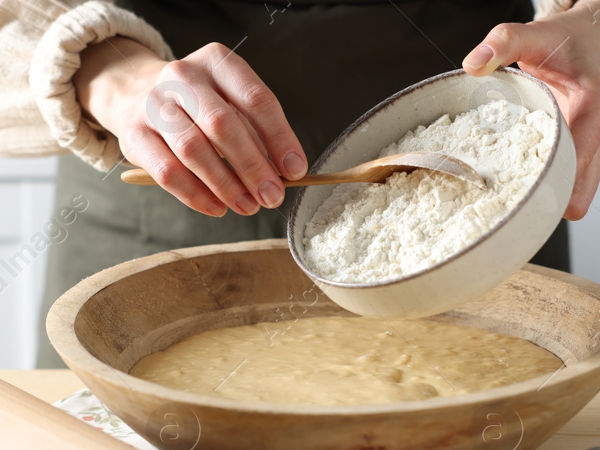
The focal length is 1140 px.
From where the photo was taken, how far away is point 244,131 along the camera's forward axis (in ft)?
2.99

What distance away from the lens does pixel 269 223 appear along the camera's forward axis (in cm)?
140

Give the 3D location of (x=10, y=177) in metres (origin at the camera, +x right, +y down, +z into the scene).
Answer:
(-0.52, -0.08, 2.06)

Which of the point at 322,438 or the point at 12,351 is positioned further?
the point at 12,351

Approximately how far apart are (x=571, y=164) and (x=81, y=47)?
0.47 metres

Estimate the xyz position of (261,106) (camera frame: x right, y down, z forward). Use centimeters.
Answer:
(-3, -10, 92)

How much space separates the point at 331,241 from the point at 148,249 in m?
0.55

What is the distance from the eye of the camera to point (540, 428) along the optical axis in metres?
0.79

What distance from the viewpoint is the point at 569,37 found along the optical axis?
1.03 m

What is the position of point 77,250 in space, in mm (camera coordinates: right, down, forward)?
(-287, 33, 1482)

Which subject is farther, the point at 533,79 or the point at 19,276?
the point at 19,276

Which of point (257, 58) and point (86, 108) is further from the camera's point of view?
point (257, 58)

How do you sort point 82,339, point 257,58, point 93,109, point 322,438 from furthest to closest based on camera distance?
point 257,58 → point 93,109 → point 82,339 → point 322,438

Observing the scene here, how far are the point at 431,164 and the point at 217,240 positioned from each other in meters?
0.57

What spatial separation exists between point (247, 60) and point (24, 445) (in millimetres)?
669

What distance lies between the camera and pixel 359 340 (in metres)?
1.02

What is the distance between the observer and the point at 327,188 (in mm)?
1007

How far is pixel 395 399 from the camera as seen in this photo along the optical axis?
85 centimetres

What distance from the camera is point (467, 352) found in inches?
39.1

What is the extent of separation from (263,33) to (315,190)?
390 mm

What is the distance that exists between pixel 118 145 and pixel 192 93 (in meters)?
0.26

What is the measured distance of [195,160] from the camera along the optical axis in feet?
3.05

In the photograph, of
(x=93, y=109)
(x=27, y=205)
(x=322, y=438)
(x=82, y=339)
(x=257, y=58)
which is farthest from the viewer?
(x=27, y=205)
